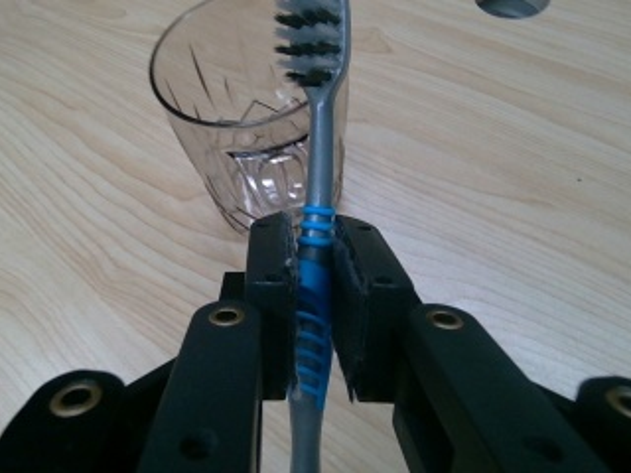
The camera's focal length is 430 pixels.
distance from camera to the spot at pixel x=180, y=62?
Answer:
roughly 17.9 centimetres
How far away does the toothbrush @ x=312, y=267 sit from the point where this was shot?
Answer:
roughly 9.9 centimetres
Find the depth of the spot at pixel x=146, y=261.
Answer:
roughly 23.4 centimetres
